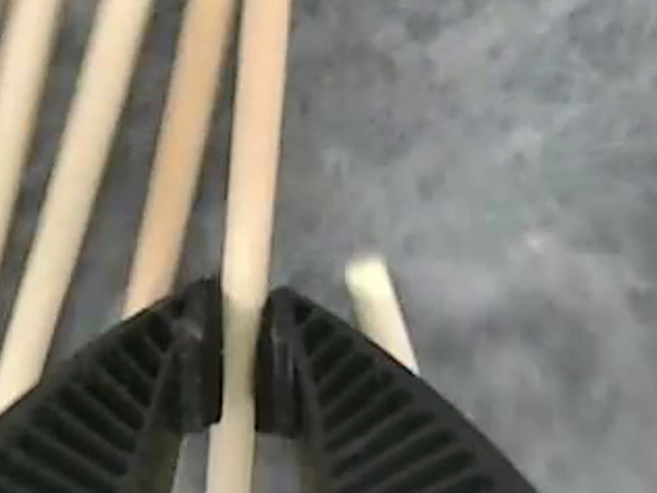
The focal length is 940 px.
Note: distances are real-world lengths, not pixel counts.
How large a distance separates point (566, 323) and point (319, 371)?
56mm

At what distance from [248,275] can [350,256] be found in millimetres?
17

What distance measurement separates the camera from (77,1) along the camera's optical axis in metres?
0.145

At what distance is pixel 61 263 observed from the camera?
147mm

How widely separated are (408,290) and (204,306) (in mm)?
41

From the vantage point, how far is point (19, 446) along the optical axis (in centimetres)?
9.7

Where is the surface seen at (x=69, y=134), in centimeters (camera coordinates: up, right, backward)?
(1.7, -4.0, -14.3)

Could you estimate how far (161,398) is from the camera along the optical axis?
0.110 m

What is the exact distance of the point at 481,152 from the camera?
0.495ft

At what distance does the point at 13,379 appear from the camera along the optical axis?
0.149 meters

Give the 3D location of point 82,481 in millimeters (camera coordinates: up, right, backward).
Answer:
(-23, -24, -95)

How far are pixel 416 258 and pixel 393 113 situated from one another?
24 mm

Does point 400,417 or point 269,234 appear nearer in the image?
point 400,417

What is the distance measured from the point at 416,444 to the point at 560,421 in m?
0.066

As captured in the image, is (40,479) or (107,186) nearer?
(40,479)

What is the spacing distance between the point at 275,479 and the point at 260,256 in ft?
0.122

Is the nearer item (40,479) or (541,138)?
(40,479)

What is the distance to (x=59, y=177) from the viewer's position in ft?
0.473

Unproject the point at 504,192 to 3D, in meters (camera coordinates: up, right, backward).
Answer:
(0.009, 0.028, -0.152)

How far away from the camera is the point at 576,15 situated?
148 mm

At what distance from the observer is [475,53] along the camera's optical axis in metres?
0.148
